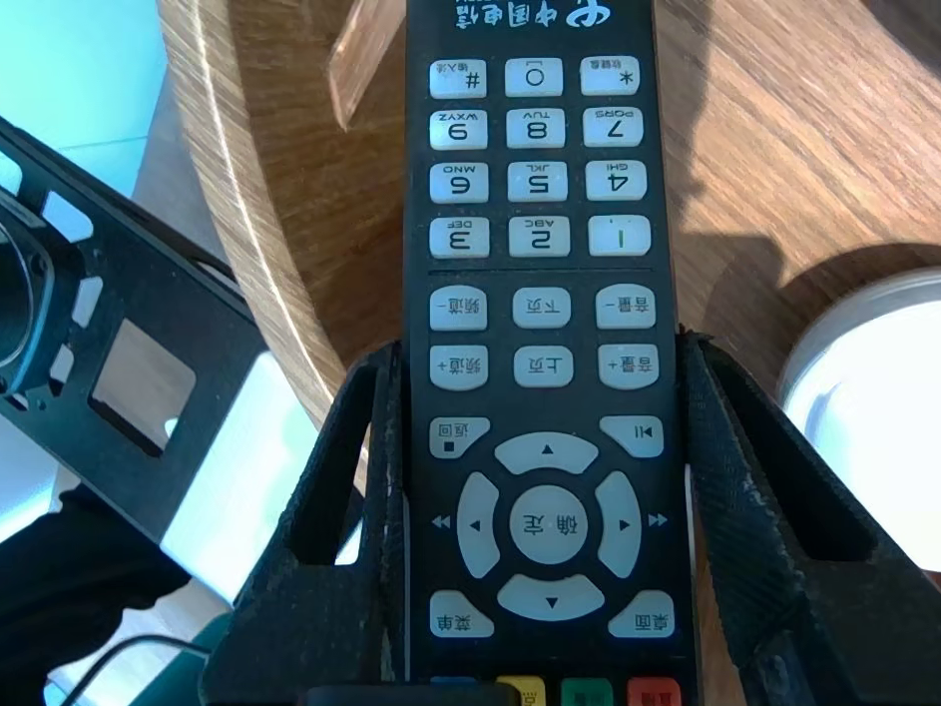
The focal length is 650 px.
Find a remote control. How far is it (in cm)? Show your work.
Position in the image: (550, 565)
Edge pixels: (406, 360), (674, 356)
Size in pixels = sqrt((674 - 406)^2 + (360 - 356)^2) = 268 px
True size: about 3.7 cm
Distance from the camera = focal length * true size / size in pixels = 650 * 3.7 / 268 = 9.0 cm
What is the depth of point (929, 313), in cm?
15.2
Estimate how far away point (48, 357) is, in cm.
34.1
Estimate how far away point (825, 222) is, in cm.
19.1
